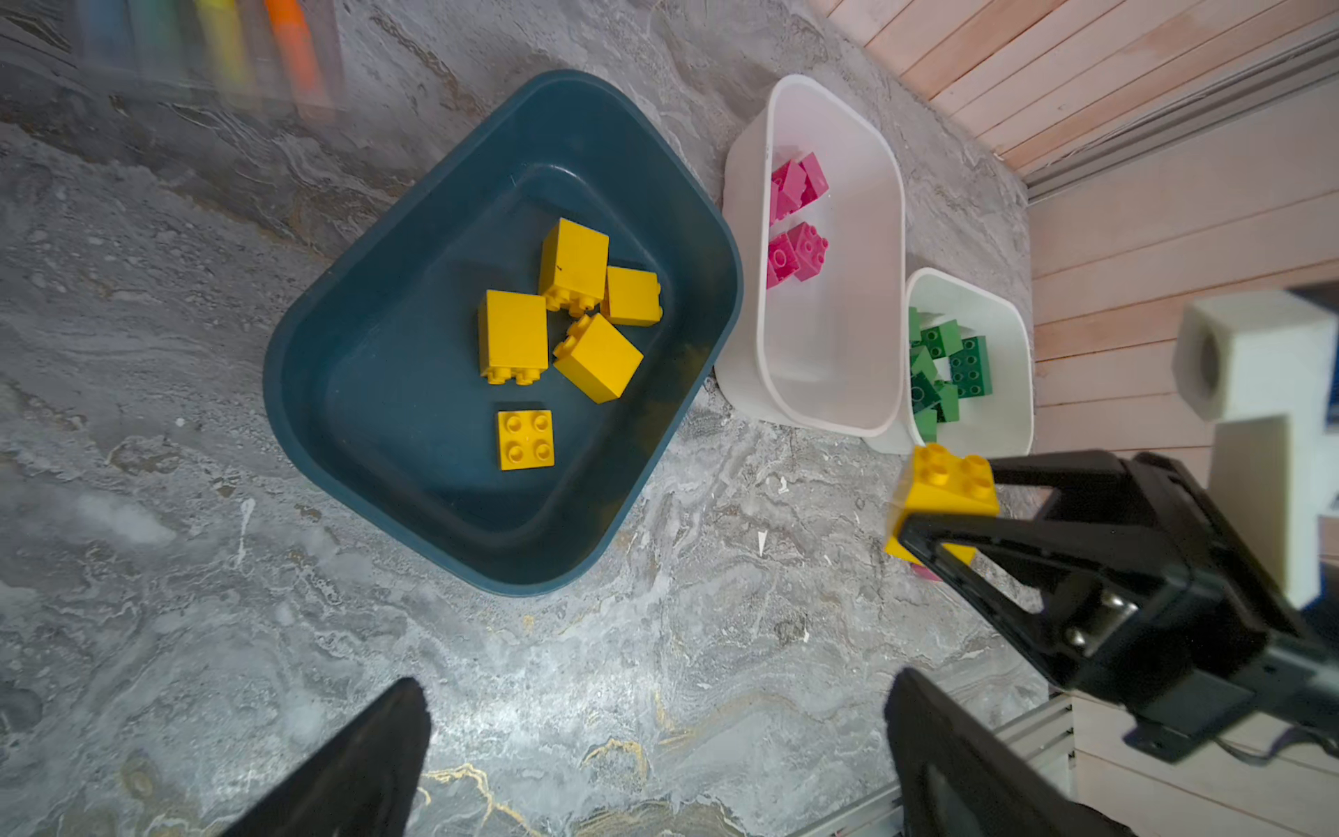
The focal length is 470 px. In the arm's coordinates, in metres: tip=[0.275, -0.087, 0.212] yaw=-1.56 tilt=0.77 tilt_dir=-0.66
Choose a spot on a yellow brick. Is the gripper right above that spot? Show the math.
Yellow brick: pixel (597, 356)
Spot straight below the gripper: (493, 586)
Error right in the image ≈ 0.063 m
Error up in the image ≈ 0.113 m
Image right, in the arm's axes = (cos(yaw), sin(yaw)) = (cos(-1.56), sin(-1.56)) = (0.011, -1.000)
Image up, in the arm's axes = (-sin(yaw), cos(yaw)) = (1.000, 0.011)
Move = error right × image right + error up × image up = 0.063 × (0.011, -1.000) + 0.113 × (1.000, 0.011) = (0.114, -0.062) m
Target = tip + move = (0.275, -0.087) + (0.114, -0.062) = (0.389, -0.149) m
Length of the move = √(0.114² + (-0.062)²) = 0.130 m
Lined up (within 0.02 m)? 0.130 ≥ 0.02, so no
